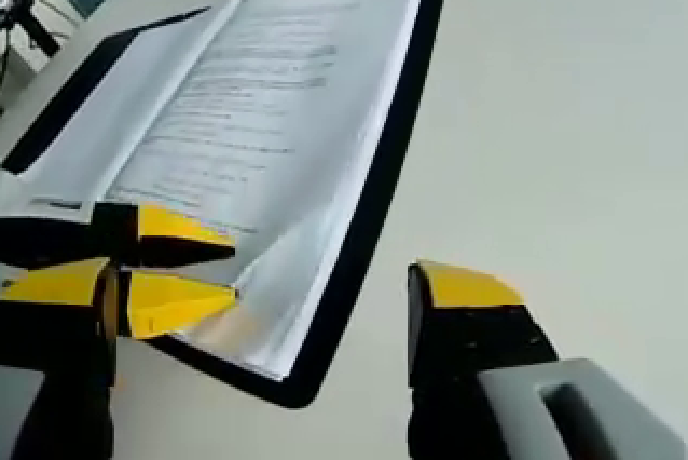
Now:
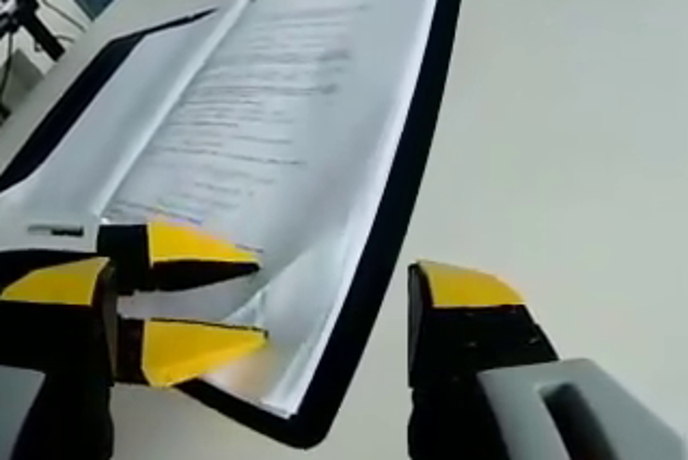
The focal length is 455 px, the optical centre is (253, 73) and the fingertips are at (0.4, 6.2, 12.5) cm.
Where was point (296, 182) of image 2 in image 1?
[285, 168]
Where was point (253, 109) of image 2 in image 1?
[245, 101]
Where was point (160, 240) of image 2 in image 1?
[150, 218]
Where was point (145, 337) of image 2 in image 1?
[131, 291]
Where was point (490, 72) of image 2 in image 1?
[468, 68]
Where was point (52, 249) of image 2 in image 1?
[52, 218]
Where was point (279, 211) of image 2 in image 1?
[269, 195]
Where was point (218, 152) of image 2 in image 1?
[212, 141]
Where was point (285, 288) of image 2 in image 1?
[273, 263]
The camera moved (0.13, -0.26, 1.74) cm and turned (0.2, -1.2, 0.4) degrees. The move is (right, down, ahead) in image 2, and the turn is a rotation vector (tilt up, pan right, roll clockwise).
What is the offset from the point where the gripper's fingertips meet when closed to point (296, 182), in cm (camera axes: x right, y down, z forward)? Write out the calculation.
In image 1: (285, 168)
Lens distortion: too large to triangulate
Depth by eye ~ 21.4 cm
Right of the camera ~ 2.1 cm
Down from the camera ~ 5.3 cm
From the fingertips = (right, down, depth) - fingertips = (2.1, 5.3, 21.4) - (0.4, 6.2, 12.5) = (1.7, -0.9, 8.9) cm
If I closed now, would that point be between the fingertips? no
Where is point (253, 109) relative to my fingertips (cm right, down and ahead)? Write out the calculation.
In image 1: (245, 101)
Lens distortion: small
With the camera's turn undone = (245, 101) rotated by (-0.2, 1.2, -0.4) degrees = (255, 103)
Shift in y = 103 - 109 = -6 px, too small to triangulate
Depth by eye ~ 27.8 cm
Right of the camera = (x - centre x) * depth / focal length = (253 - 253) * 27.8 / 455 = 0.0 cm
Down from the camera = (y - centre y) * depth / focal length = (109 - 73) * 27.8 / 455 = 2.2 cm
From the fingertips = (right, down, depth) - fingertips = (0.0, 2.2, 27.8) - (0.4, 6.2, 12.5) = (-0.4, -4.0, 15.3) cm
If I closed now, would that point be between the fingertips? no
